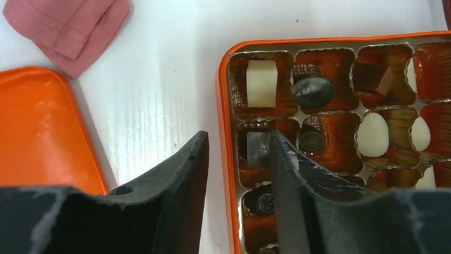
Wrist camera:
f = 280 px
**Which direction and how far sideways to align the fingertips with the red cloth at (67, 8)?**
11.4 cm left

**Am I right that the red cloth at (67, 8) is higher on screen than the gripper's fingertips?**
Yes

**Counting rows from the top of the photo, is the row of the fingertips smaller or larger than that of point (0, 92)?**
Larger

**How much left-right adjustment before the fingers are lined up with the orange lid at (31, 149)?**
14.9 cm left

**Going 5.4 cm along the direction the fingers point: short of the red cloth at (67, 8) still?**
Yes

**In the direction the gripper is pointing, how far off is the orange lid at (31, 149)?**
1.8 cm

